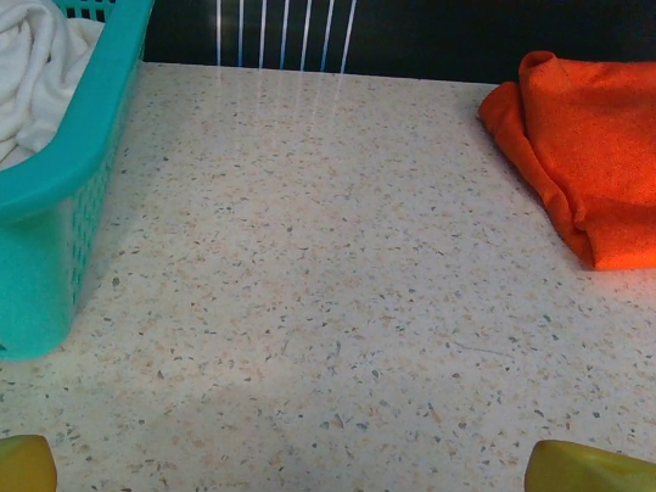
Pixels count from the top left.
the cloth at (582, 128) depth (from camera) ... 29.1 centimetres
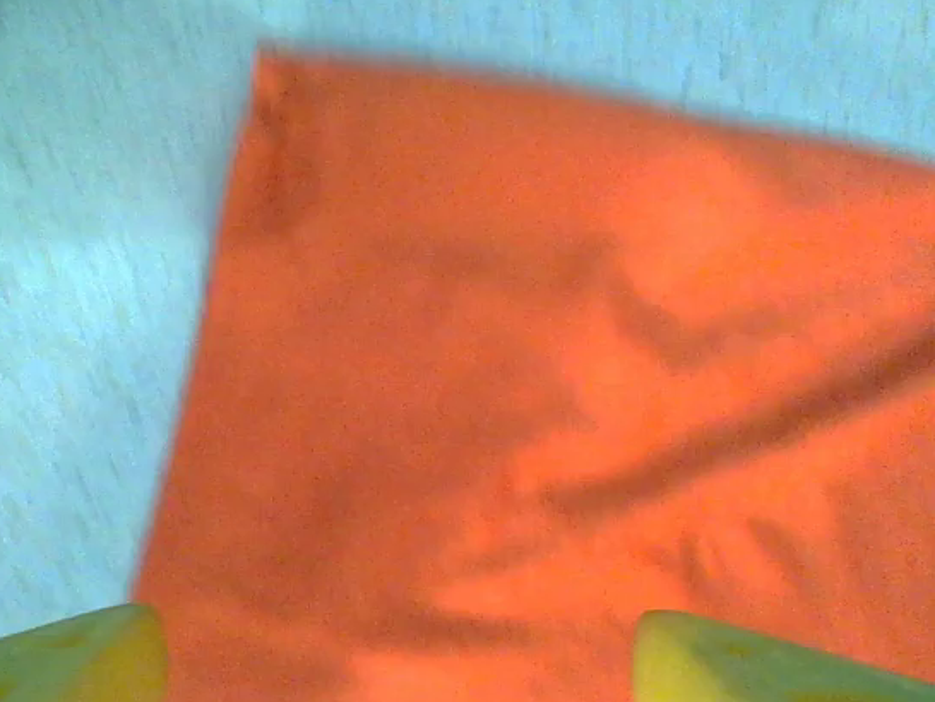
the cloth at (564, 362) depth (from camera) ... 25.8 centimetres
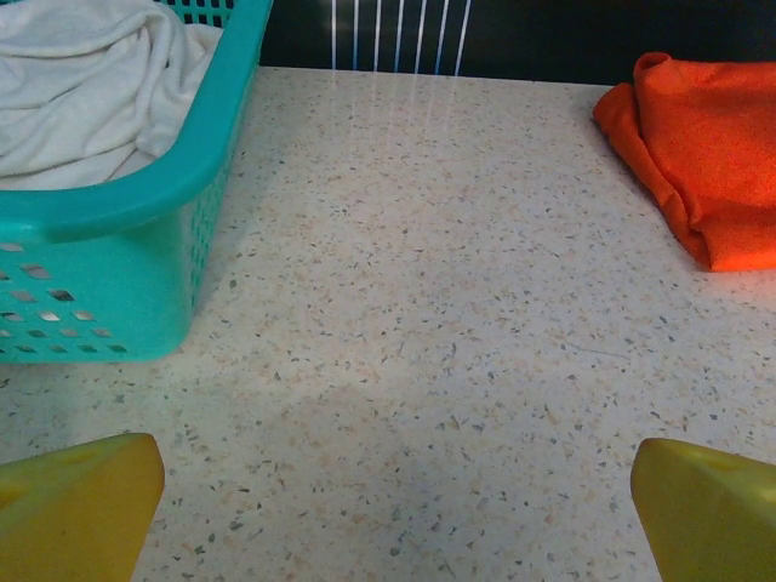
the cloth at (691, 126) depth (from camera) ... 29.1 centimetres
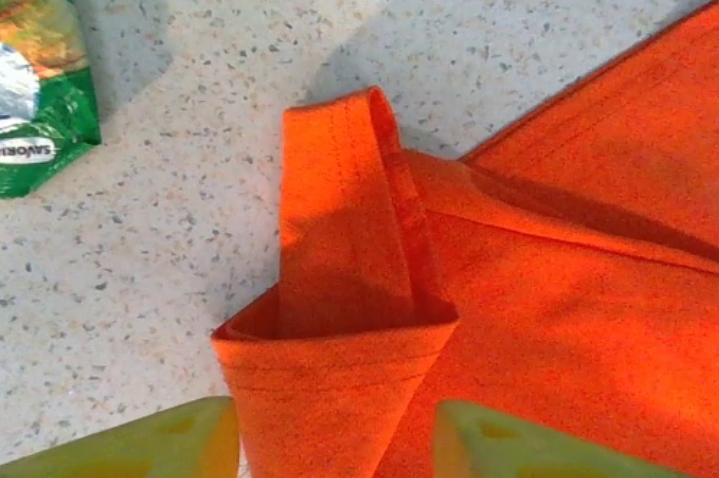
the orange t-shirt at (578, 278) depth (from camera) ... 20.6 centimetres
